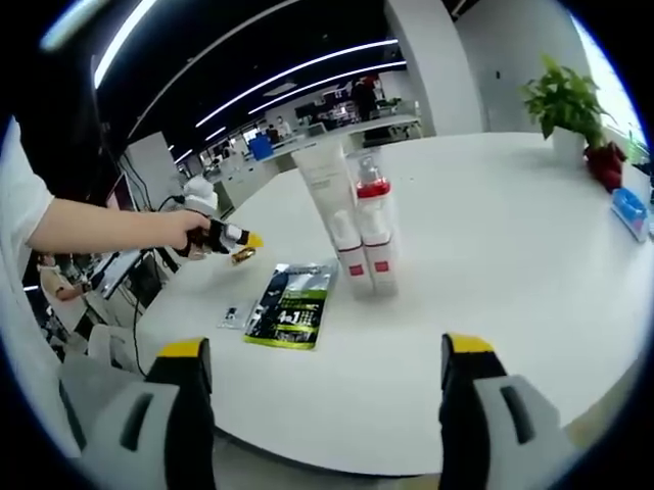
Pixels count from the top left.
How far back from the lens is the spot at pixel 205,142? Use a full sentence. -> The z-distance from the camera to the spot at pixel 205,142 is 15.3 ft.
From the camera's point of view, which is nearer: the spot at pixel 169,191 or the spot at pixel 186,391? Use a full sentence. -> The nearer to the camera, of the spot at pixel 169,191 and the spot at pixel 186,391, is the spot at pixel 186,391.
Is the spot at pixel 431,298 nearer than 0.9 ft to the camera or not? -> Yes.
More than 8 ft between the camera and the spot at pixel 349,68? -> Yes.
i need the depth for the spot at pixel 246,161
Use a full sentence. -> The distance between the lens and the spot at pixel 246,161 is 9.9 ft.
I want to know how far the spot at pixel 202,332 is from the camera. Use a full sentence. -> From the lens, the spot at pixel 202,332 is about 1.0 ft away.
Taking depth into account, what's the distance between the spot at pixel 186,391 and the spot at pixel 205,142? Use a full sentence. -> From the spot at pixel 186,391 to the spot at pixel 205,142 it is 20.6 ft.
